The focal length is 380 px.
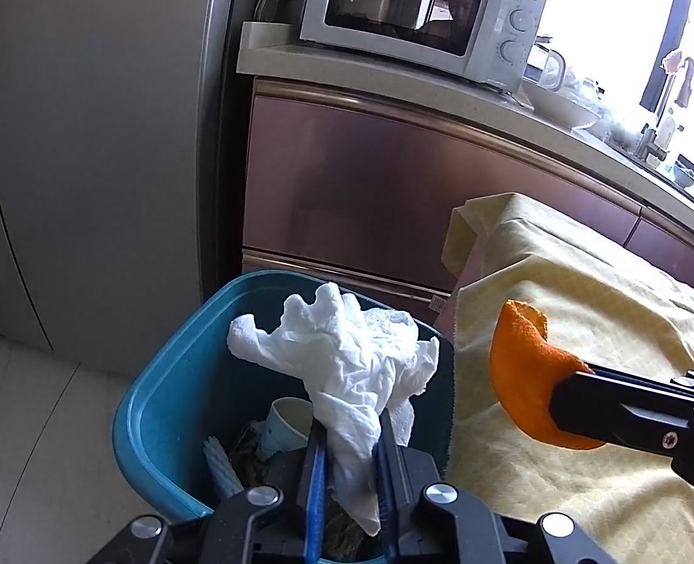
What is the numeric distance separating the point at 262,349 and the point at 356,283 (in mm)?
604

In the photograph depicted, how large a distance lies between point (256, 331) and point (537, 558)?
116 millimetres

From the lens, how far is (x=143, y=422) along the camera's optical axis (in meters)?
0.192

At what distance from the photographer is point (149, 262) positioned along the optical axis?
2.068 feet

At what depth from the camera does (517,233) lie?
0.325 m

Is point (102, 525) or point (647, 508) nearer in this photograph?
point (647, 508)

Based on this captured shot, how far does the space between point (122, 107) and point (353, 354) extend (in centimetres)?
55.8

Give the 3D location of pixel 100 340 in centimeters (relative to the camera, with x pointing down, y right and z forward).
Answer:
(12.7, -60.2, 78.4)

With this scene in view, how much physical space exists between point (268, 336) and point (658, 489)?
22.5 centimetres

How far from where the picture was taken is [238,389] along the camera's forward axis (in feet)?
1.060

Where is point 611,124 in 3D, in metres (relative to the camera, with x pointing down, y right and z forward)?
(-0.511, 0.800, 0.893)

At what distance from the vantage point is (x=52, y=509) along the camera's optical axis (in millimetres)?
558

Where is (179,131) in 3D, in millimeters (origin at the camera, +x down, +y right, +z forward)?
(-222, -238, 483)

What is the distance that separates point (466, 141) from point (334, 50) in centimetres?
32.3

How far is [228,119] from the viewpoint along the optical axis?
1.864 feet

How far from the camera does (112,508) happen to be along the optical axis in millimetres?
617

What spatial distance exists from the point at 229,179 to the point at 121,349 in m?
0.491

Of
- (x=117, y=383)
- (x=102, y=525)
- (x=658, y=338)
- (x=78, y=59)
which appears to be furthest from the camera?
(x=117, y=383)

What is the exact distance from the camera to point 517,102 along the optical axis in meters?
0.659

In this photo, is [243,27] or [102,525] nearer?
[243,27]

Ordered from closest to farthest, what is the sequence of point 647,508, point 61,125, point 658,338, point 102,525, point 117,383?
point 647,508 < point 658,338 < point 61,125 < point 102,525 < point 117,383

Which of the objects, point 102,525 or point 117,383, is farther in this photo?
point 117,383

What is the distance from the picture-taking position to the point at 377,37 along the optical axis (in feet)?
2.049
